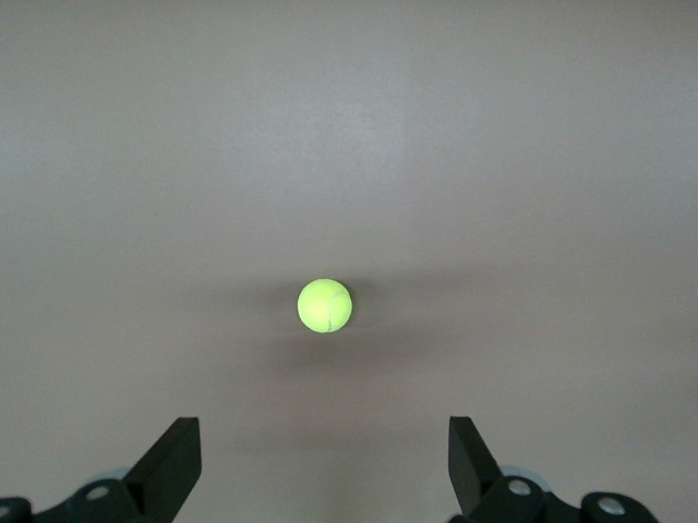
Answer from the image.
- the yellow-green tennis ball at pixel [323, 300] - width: 6.1 centimeters.
